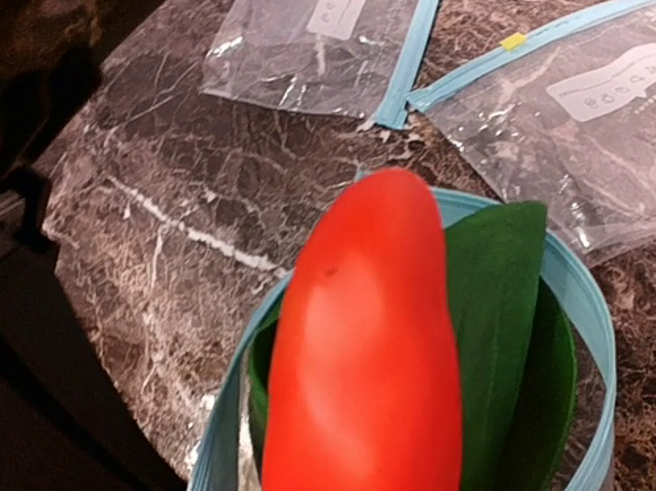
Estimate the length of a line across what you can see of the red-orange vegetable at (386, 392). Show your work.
Real size ≈ 2.6 cm
Endpoints: (270, 392), (460, 392)
Size in pixels = 460 - 270 = 190 px
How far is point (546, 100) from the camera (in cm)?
20.7
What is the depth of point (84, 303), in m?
0.271
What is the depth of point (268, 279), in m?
0.231
